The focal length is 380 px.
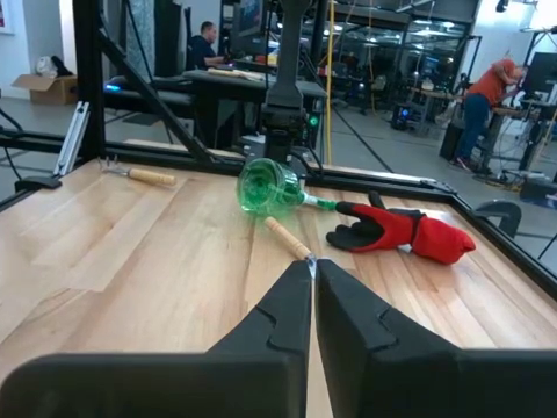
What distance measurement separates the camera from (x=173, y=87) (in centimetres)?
131.8

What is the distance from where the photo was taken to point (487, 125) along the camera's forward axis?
4.921 meters

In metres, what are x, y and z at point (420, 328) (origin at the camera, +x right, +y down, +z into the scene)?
(0.025, 0.021, 0.066)

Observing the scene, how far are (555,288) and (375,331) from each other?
1.779 feet

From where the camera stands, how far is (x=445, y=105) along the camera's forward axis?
5831 millimetres

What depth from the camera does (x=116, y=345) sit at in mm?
308

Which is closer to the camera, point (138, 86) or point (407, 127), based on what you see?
point (138, 86)

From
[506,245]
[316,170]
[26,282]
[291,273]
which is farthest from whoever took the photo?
[316,170]

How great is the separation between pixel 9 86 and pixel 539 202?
23.038 feet

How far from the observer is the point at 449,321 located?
0.402m

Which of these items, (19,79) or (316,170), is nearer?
(316,170)

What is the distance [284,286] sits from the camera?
85mm

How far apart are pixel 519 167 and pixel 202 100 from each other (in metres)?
5.022

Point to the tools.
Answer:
(313, 266)

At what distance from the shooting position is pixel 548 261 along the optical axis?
273.0cm

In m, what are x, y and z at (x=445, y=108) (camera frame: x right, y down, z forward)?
(2.614, -1.573, 5.869)

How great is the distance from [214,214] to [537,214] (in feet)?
13.777

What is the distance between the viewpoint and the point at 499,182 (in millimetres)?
4575
